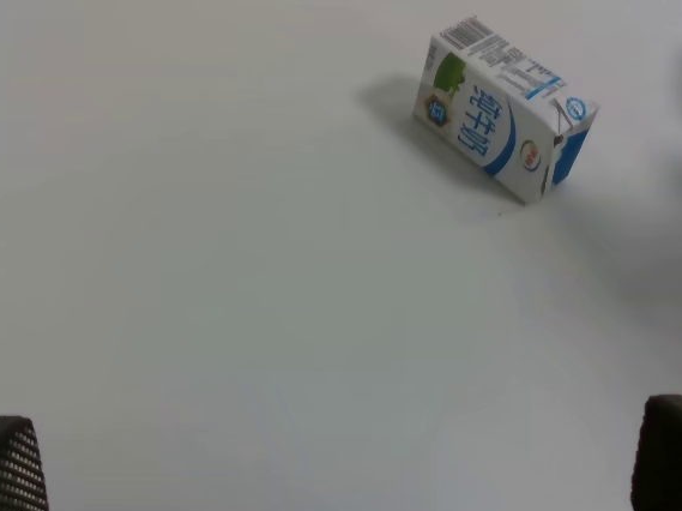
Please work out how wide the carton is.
That'd be about 0.07 m.
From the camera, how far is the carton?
It's 0.43 m away.
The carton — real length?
Probably 0.11 m.
